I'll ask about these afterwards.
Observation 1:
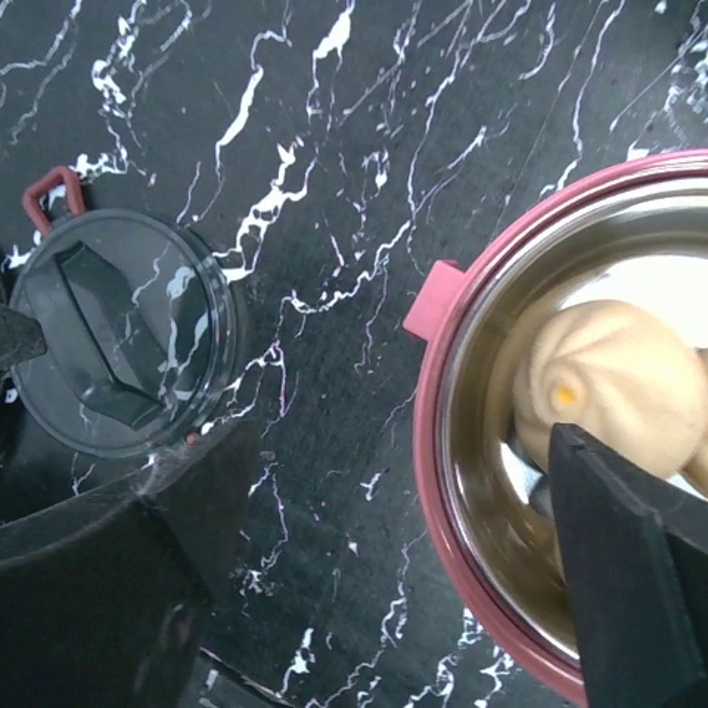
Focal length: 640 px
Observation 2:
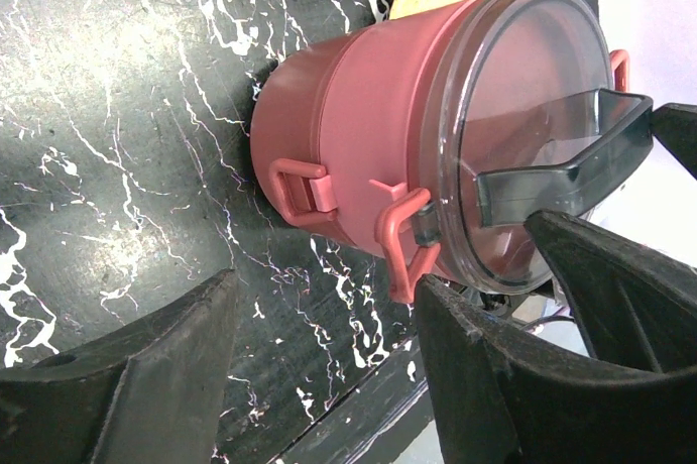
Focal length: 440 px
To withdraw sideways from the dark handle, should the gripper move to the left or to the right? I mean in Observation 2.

Left

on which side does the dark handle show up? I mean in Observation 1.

Left

